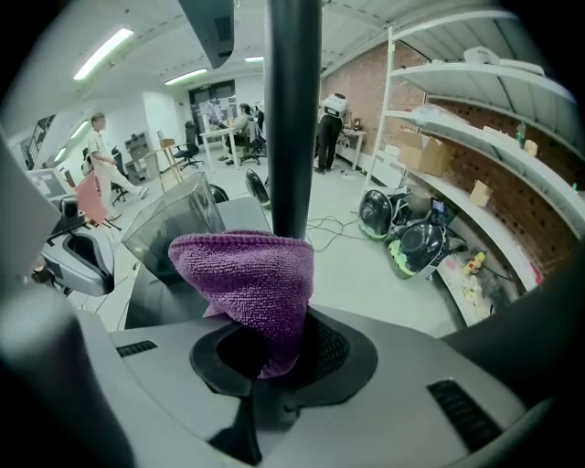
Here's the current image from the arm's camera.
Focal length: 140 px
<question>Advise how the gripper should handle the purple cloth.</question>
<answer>Pinch a fold of the soft fabric firmly and lift it slowly so it doesn't slip or snag.</answer>
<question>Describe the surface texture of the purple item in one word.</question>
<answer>Fuzzy</answer>
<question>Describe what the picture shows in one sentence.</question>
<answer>A wide-angle view of a workshop or lab shows a purple cloth at a dark gripper in front of a dark vertical post, with people, desks and white shelves in the background.</answer>
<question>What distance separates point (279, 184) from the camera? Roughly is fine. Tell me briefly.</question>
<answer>The depth is 15 centimetres.</answer>
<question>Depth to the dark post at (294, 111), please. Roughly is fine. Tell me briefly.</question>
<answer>That's 9 centimetres.</answer>
